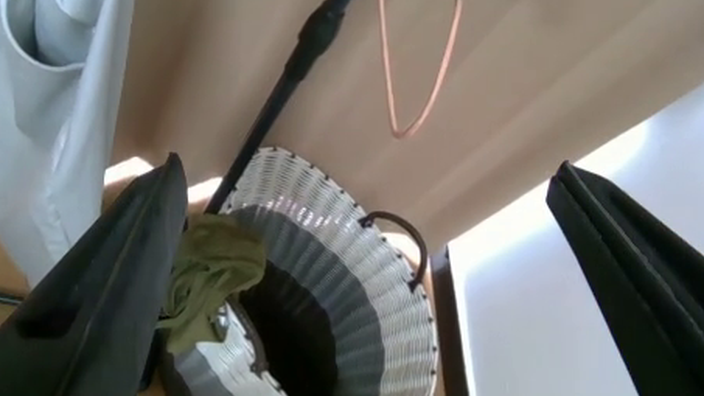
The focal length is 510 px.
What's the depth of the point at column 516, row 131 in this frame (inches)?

41.6 in

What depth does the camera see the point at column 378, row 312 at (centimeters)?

93.9 cm

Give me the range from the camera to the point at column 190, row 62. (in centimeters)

83.7 cm

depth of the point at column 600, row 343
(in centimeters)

99.9 cm

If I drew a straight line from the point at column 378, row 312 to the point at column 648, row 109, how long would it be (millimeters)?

639 mm

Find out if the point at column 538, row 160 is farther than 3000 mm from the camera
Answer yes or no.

No

